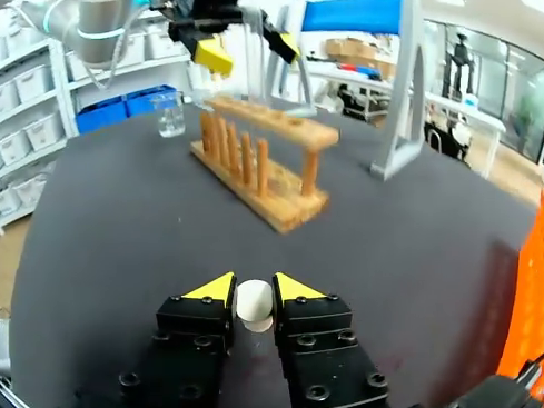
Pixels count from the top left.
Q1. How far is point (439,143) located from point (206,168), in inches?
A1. 47.5

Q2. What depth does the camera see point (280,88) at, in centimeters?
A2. 41.4

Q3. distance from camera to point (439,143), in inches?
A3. 38.4

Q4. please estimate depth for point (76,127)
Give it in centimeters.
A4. 123.2

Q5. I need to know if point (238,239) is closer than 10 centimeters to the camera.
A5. No.

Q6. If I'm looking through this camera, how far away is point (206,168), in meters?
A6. 0.327

